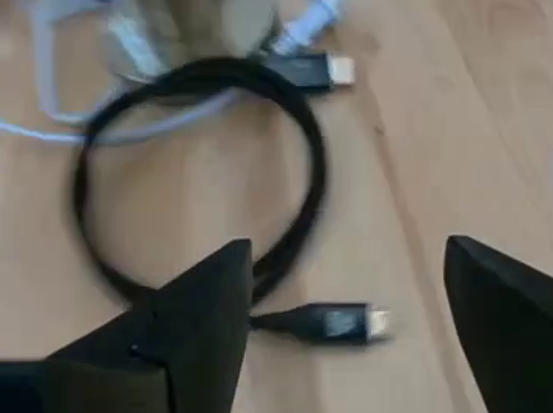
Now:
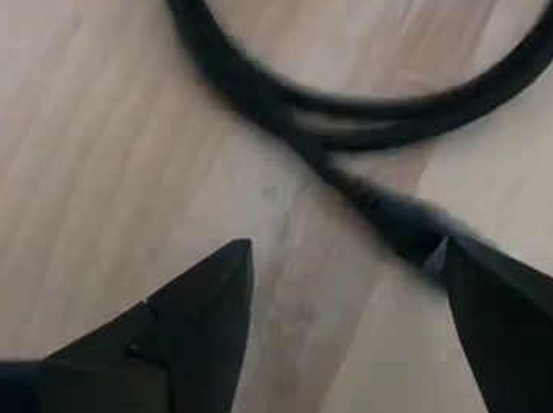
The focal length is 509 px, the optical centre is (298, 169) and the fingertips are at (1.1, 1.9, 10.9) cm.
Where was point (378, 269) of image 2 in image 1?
[310, 359]
